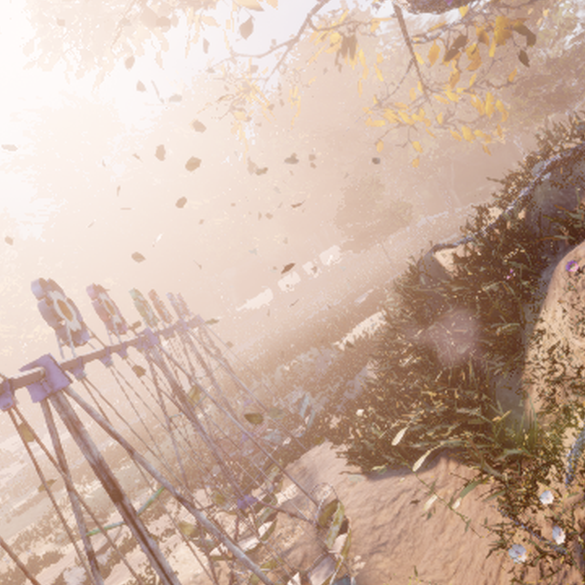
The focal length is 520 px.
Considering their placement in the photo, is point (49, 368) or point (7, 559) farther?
point (7, 559)

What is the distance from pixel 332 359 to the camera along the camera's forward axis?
27.9m

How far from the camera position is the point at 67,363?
6.94 meters

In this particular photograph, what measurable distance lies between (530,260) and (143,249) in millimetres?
61303

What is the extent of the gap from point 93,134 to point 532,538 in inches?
3173

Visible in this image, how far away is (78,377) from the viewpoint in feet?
24.0

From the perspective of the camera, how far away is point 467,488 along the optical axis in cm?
967

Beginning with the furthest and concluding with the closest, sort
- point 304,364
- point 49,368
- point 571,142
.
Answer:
point 304,364, point 571,142, point 49,368

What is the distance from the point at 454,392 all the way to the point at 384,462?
3.02 meters

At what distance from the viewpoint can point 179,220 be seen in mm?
72714

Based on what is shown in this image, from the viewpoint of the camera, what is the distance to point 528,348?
34.7 feet

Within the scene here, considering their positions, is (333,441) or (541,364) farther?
(333,441)

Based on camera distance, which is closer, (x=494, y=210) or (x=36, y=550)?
(x=494, y=210)

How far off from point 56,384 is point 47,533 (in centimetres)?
2508

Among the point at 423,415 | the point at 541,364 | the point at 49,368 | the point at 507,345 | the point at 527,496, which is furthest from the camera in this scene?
the point at 423,415

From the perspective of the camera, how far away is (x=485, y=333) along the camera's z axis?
11.3 m

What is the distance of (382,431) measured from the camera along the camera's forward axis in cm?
1488

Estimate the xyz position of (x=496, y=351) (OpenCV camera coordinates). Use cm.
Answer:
(436, 125, 1065)

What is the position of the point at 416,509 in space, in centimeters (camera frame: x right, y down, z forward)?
(281, 480, 1140)

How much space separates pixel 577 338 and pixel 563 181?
5173mm

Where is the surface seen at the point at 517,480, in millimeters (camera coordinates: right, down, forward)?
(3748, 3099, 8301)

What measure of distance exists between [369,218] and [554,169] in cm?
3265

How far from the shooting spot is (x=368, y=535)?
1171 cm
